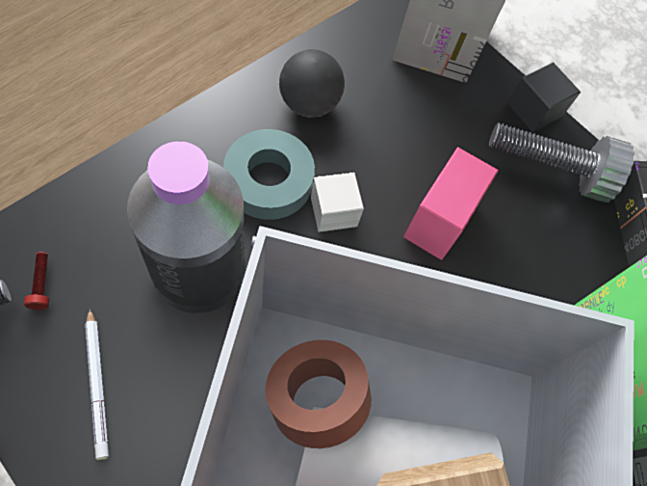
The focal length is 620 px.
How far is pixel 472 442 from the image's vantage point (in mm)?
344

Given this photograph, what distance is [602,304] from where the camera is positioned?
0.38m

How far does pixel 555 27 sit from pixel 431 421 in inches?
15.01

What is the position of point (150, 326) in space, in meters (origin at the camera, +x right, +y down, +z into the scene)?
(-0.117, 0.056, 0.417)

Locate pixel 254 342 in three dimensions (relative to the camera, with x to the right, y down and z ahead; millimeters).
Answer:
(-46, 67, 417)

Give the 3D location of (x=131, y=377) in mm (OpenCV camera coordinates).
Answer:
(-125, 88, 402)

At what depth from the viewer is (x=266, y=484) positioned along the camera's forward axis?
1.251ft

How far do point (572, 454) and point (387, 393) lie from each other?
11.8 centimetres

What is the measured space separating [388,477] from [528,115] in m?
0.33

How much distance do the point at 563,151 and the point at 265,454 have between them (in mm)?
310

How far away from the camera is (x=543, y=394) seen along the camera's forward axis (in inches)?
15.83

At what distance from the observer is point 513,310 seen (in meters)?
0.34

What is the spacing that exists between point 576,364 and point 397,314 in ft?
0.35

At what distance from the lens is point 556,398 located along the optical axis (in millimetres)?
382

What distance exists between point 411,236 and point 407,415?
12.8cm

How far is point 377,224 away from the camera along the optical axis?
1.536 ft

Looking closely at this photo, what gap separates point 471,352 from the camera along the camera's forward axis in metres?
0.41

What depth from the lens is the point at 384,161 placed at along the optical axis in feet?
1.61
